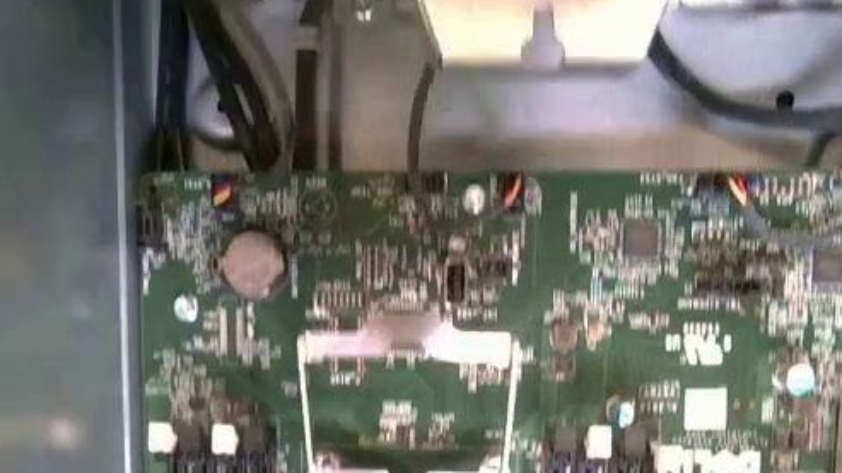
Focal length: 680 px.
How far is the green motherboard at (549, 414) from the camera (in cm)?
22.1
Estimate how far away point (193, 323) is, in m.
0.224
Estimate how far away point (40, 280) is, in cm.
16.9
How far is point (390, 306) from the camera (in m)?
0.218
